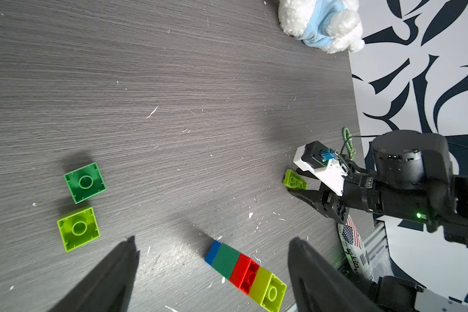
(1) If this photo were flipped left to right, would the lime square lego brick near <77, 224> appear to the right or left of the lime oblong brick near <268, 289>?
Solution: Right
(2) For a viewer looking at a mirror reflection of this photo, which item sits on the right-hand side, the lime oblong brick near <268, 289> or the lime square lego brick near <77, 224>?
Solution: The lime square lego brick
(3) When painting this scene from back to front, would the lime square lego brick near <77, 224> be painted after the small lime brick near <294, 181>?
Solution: Yes
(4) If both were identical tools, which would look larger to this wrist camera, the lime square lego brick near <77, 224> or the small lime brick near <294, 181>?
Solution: The lime square lego brick
